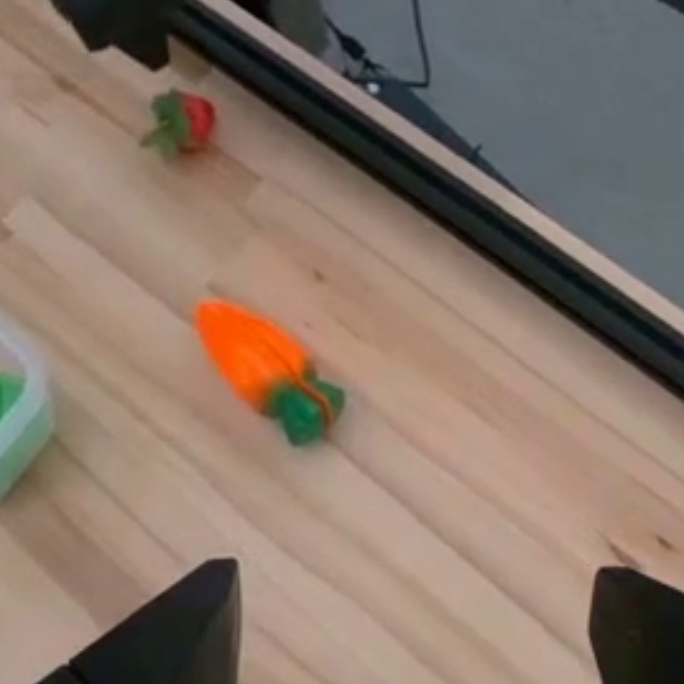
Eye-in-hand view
Ignore everything else; how wide is the orange toy carrot?
0.037 m
Report the point-to-point distance between the small red strawberry at (185, 111) and the orange toy carrot at (264, 361).
0.161 m
In the real world, how long is the orange toy carrot?
0.093 m
What depth does the camera see the small red strawberry at?
0.459 m
please estimate depth for the orange toy carrot
0.406 m
